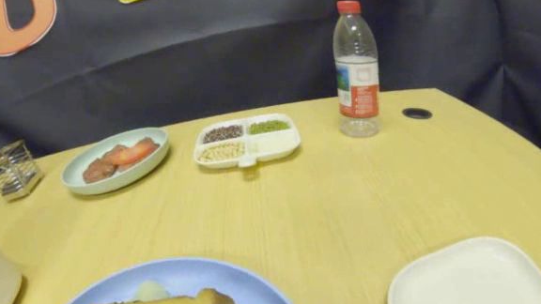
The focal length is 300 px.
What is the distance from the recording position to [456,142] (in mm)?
406

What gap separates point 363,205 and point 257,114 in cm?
36.2

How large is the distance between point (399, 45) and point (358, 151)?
511 millimetres

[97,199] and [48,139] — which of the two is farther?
[48,139]

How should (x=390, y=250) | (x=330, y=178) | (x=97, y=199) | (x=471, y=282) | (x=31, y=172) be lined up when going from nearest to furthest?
(x=471, y=282)
(x=390, y=250)
(x=330, y=178)
(x=97, y=199)
(x=31, y=172)

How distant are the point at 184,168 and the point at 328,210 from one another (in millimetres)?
244

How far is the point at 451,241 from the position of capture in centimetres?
23.3

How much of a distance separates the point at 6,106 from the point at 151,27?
0.51 meters

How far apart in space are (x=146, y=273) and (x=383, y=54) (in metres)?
0.79

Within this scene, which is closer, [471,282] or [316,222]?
[471,282]

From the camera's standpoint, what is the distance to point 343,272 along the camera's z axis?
22.7 centimetres

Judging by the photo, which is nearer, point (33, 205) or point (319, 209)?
point (319, 209)

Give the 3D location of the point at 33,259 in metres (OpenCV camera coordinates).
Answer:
(-0.306, 0.152, 0.279)

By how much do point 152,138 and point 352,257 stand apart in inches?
17.68

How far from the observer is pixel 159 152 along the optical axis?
1.496 feet

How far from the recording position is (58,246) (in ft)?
0.99

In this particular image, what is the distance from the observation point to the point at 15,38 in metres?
0.56

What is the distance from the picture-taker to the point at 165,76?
0.71 meters

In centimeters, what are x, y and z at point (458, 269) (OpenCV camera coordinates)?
(16.2, 10.2, 19.6)

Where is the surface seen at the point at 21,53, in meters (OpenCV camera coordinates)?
(-0.669, -0.358, 0.586)

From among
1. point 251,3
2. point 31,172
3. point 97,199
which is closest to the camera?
point 97,199

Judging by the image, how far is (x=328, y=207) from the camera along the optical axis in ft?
1.03

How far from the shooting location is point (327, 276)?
8.87 inches
